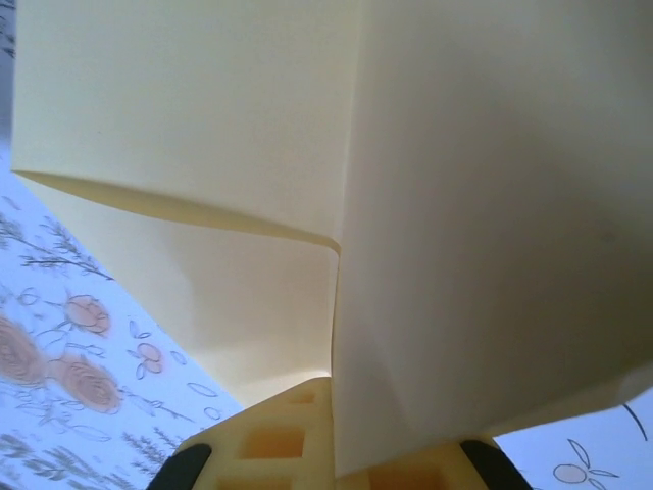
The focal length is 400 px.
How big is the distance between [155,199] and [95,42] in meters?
0.041

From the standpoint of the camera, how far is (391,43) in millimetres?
77

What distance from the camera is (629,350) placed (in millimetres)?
60

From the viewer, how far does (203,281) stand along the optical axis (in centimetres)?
11.9

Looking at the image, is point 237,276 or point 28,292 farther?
point 28,292

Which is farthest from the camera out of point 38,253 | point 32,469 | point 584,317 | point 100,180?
point 32,469

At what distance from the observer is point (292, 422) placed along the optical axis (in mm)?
70

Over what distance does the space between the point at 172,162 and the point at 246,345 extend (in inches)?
2.33

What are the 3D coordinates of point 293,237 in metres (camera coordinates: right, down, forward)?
(-0.010, -0.002, 0.107)

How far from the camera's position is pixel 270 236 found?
0.355 ft

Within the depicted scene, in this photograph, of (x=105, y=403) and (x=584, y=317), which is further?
(x=105, y=403)

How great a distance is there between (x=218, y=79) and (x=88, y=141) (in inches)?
1.77

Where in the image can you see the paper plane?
[491, 203]

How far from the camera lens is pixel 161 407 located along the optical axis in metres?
0.154

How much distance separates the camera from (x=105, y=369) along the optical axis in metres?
0.153

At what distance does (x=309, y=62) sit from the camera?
8.9 cm

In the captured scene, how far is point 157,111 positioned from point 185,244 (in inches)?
1.44

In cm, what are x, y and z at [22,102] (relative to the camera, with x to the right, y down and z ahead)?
(-8.5, -4.0, 11.0)
